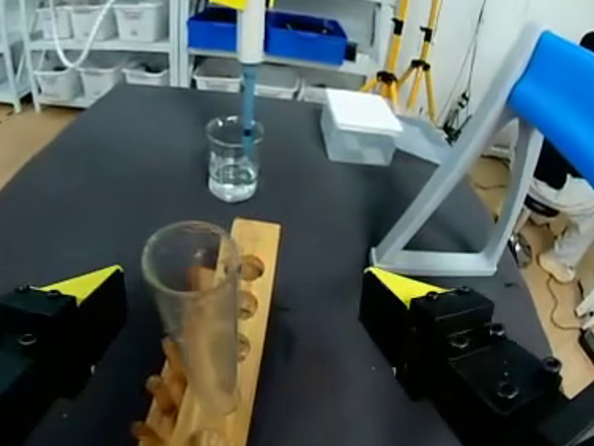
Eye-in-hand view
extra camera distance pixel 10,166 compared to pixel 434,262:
100.7 cm.
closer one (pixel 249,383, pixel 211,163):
Pixel 249,383.
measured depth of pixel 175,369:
21.7 cm.
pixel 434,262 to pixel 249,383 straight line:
25.7 cm.
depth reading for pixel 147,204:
35.9 cm.
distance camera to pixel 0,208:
29.1 cm.
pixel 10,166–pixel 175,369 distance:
194.2 cm.
